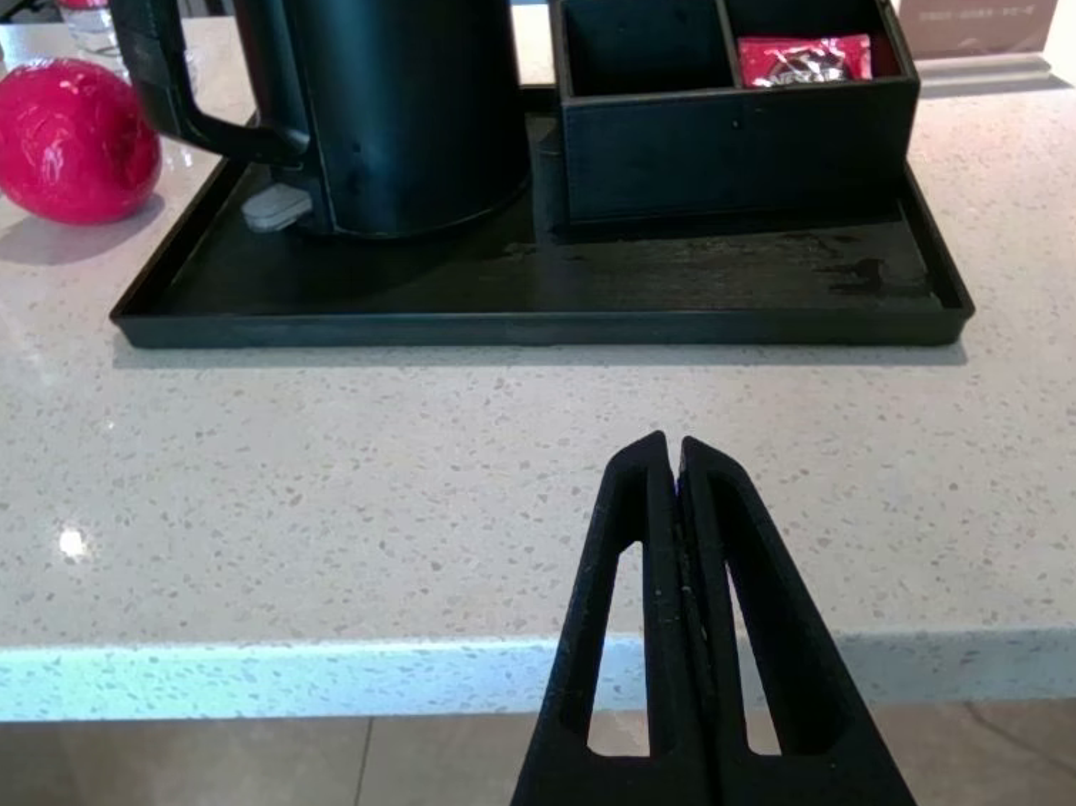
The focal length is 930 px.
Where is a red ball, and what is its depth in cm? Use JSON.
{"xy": [70, 137], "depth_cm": 42.8}
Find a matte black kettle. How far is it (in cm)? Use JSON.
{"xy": [386, 133], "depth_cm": 40.8}
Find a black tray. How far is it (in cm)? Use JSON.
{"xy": [850, 279], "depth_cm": 41.0}
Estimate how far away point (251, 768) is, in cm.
124.3
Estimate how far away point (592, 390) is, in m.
0.363
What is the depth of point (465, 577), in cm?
29.6
